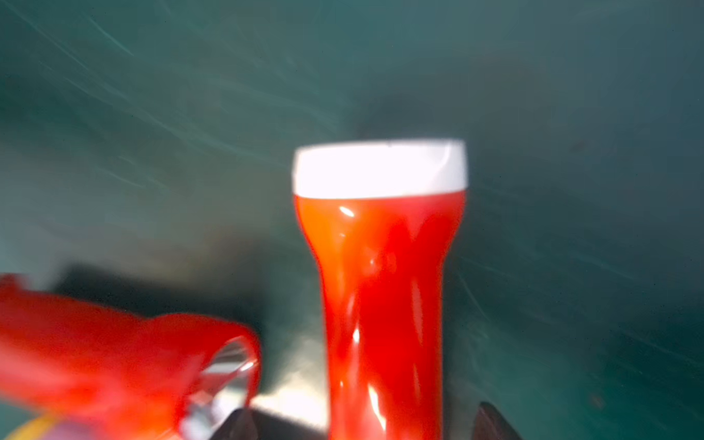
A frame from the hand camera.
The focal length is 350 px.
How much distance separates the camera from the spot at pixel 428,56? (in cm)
12.8 cm.
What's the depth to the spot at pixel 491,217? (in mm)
About 122 mm from the camera.
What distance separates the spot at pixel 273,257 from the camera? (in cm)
I'd say 13.9 cm.
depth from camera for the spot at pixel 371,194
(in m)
Around 0.082 m.
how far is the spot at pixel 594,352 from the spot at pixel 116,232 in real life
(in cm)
Roughly 19.5 cm.
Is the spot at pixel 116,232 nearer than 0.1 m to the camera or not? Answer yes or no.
no
